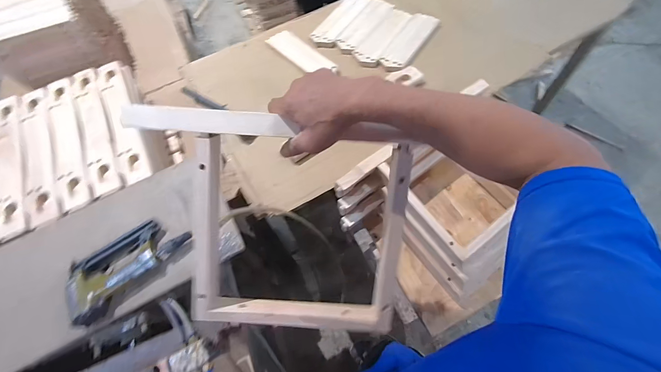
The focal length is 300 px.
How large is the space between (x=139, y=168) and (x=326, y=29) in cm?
77.3

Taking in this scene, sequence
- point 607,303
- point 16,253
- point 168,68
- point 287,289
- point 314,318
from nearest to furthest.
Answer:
point 607,303 → point 314,318 → point 16,253 → point 168,68 → point 287,289

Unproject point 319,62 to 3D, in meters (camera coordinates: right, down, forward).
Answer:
(-0.035, -0.413, 1.014)

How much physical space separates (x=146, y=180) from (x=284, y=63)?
0.583 meters

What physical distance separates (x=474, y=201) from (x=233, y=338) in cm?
67.9

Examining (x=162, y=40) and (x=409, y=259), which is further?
(x=162, y=40)

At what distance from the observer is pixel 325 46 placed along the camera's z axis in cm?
107.1

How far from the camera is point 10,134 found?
84.6cm

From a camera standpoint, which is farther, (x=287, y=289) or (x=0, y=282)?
(x=287, y=289)

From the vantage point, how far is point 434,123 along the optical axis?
324 millimetres

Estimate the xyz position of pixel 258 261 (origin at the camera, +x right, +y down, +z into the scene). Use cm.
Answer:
(-32.7, 34.4, 138.2)

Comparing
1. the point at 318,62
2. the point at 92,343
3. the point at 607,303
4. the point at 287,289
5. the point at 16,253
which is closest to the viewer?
the point at 607,303

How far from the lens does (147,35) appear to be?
1310mm

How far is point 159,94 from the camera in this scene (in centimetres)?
104.0

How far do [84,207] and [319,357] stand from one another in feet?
3.683

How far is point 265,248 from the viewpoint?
141.6 cm

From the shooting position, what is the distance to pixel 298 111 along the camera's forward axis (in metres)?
0.372

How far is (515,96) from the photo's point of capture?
2.077 metres

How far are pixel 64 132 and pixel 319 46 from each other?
2.657 ft

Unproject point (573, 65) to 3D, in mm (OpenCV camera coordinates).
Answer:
(1047, -519, 1309)

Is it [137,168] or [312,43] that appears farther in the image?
[312,43]

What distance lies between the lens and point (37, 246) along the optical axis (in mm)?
701

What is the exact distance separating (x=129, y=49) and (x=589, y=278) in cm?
164.8
